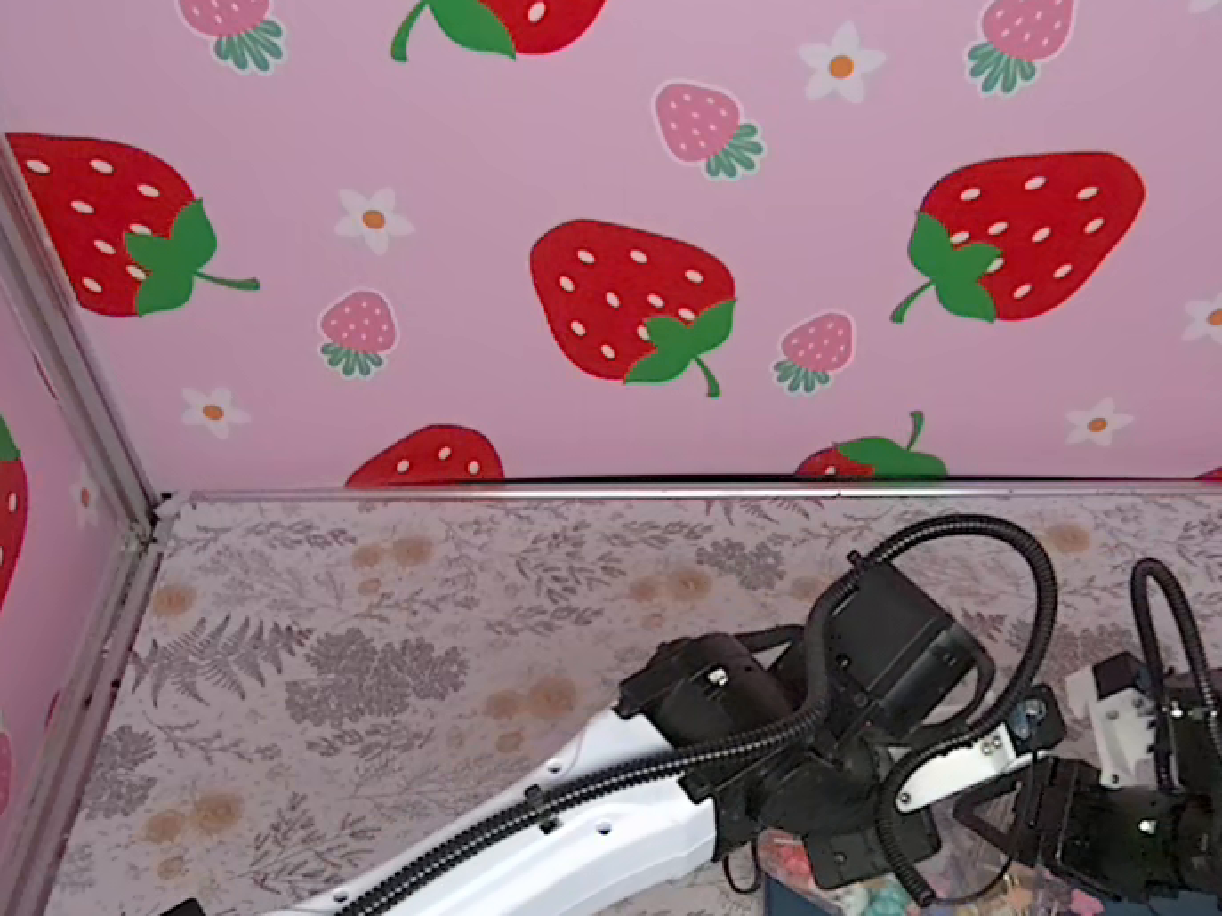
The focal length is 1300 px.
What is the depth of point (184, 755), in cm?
106.2
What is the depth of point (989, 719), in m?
0.65
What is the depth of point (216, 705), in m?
1.09
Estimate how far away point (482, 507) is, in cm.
124.8
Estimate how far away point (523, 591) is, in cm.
118.1
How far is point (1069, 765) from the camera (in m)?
0.78
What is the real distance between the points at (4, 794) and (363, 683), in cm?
29.6
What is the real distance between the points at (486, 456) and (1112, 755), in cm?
69.6
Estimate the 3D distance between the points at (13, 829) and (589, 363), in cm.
62.7
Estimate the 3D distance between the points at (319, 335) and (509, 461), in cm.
22.2
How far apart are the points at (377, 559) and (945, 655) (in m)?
0.74
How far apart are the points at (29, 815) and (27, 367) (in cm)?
37.9
